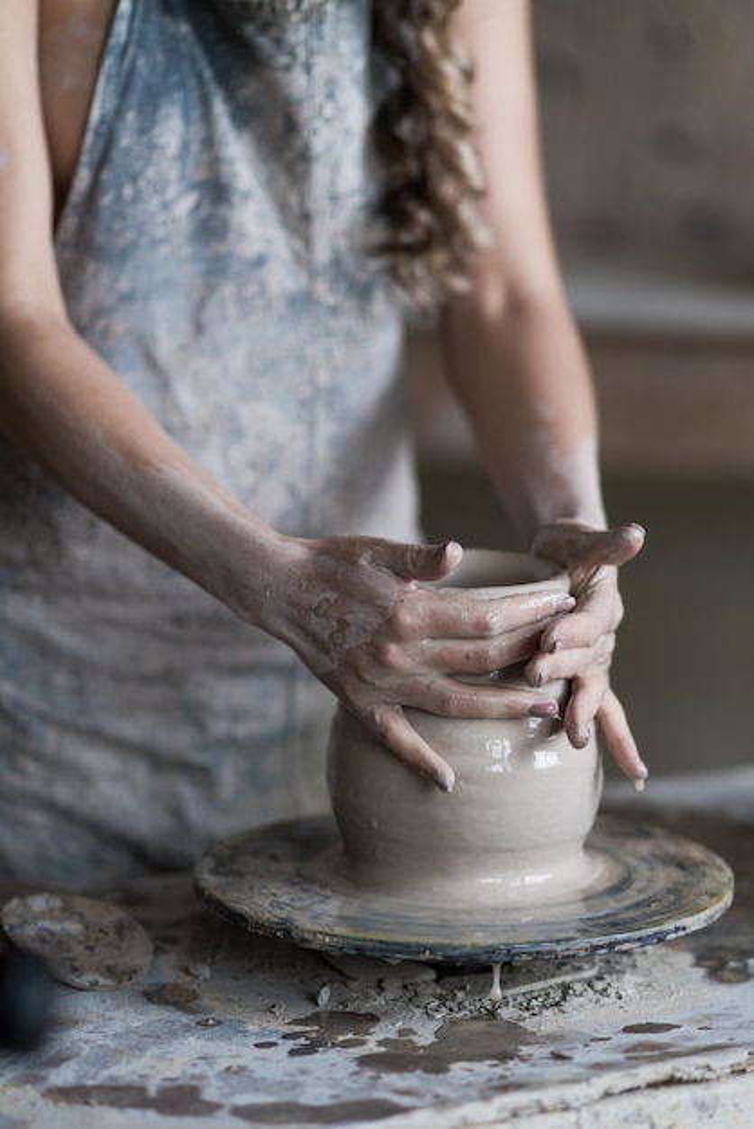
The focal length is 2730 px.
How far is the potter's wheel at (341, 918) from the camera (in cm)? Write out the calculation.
Edges: (199, 888), (735, 888)
Actual size ~ 29.4 cm
Apparent size = 735 - 199 = 536 px
Depth = focal length * actual size / apparent size = 2730 * 29.4 / 536 = 149.7 cm
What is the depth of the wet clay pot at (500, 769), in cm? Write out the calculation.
Edges: (469, 549), (469, 906)
Actual size ~ 19.9 cm
Apparent size = 906 - 549 = 357 px
Depth = focal length * actual size / apparent size = 2730 * 19.9 / 357 = 152.2 cm
